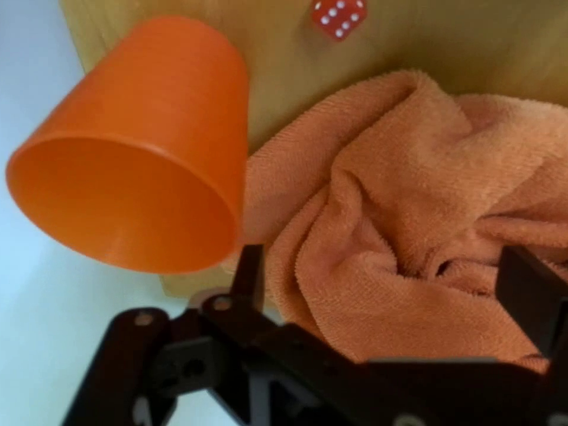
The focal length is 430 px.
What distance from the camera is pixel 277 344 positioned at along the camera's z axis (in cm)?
9.1

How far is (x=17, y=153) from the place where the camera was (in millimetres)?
129

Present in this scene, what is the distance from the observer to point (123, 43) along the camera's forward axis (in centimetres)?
16.4

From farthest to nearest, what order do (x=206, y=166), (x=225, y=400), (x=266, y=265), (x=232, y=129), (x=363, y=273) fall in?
(x=266, y=265)
(x=363, y=273)
(x=232, y=129)
(x=206, y=166)
(x=225, y=400)

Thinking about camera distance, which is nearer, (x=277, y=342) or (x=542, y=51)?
(x=277, y=342)

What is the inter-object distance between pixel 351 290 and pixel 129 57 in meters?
0.135

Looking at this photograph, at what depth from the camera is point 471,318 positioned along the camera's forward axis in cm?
19.5

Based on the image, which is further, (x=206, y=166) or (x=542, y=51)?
(x=542, y=51)

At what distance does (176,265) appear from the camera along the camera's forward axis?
179 millimetres

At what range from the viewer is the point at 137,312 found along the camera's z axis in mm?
108

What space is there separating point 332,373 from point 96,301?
1.202 feet

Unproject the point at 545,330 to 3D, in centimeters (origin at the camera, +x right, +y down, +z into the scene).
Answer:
(7.8, 3.5, 12.7)

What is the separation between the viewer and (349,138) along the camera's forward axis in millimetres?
209

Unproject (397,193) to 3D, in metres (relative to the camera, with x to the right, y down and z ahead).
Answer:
(0.053, -0.009, 0.201)

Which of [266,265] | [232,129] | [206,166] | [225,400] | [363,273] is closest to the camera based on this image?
[225,400]

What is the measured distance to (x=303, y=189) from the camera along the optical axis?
0.794 feet

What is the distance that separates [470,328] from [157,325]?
14.9cm

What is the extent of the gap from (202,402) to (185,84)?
32.2cm

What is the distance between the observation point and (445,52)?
0.593ft

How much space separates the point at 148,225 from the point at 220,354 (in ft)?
0.292

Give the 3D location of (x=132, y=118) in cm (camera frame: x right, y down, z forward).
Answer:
(-4.3, -2.7, 12.6)

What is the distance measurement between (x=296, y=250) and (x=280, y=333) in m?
0.148

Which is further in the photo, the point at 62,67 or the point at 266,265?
the point at 266,265
